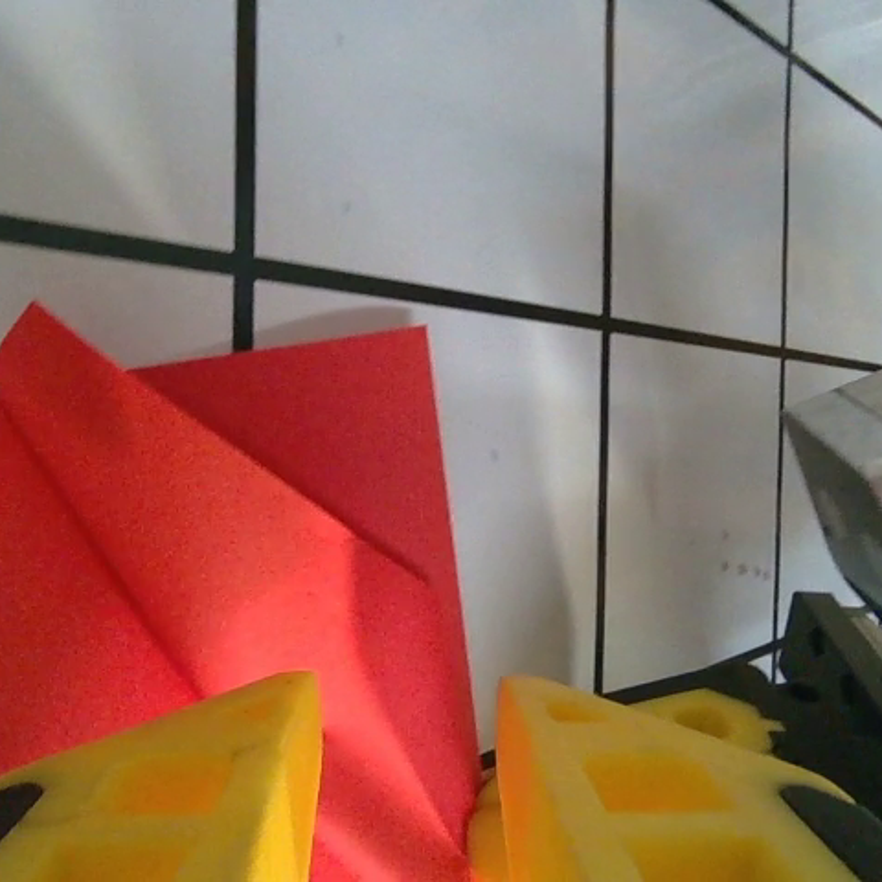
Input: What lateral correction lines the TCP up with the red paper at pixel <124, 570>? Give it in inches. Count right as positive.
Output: -1.7
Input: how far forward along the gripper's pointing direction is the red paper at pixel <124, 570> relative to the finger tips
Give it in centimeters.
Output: 2.0
